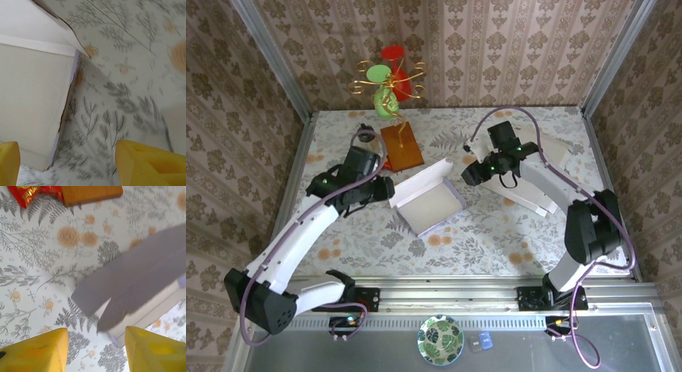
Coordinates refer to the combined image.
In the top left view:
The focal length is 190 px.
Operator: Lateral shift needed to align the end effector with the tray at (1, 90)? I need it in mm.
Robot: 88 millimeters to the left
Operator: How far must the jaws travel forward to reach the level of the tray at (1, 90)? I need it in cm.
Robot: 15.9 centimeters
